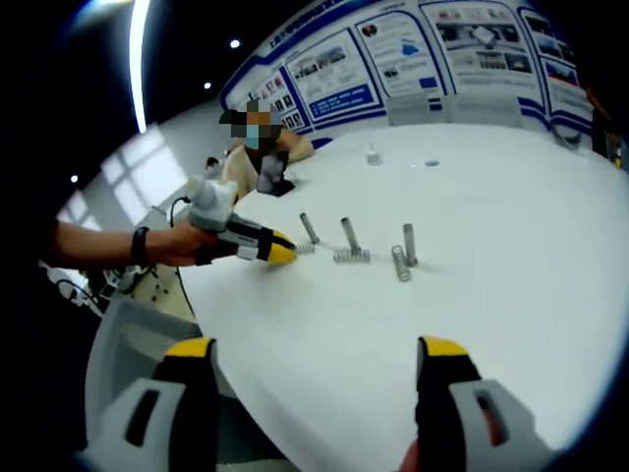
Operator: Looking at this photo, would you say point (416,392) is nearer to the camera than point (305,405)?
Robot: yes
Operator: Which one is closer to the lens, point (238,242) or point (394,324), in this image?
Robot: point (394,324)
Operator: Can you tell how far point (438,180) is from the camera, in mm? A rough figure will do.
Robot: 369 mm
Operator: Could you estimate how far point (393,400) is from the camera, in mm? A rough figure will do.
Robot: 131 mm
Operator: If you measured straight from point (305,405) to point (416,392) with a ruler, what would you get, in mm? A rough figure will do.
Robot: 103 mm
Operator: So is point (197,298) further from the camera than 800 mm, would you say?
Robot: no
